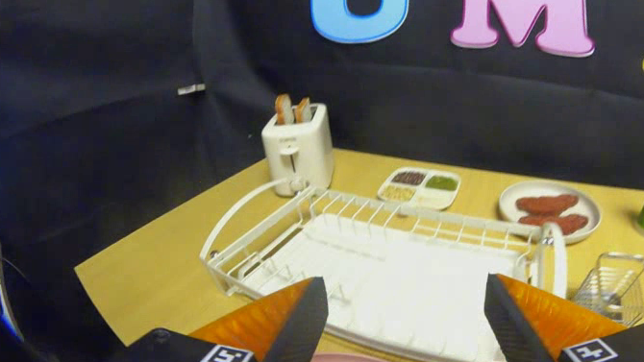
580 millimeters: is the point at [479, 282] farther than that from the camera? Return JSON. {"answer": false}
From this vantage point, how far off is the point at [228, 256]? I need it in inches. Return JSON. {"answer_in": 16.5}
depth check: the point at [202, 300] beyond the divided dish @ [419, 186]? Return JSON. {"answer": false}
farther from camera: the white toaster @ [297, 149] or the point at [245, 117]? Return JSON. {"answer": "point at [245, 117]"}
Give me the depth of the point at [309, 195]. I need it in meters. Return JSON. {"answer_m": 0.562}
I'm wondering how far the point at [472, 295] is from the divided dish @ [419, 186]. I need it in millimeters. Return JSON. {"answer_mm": 324}
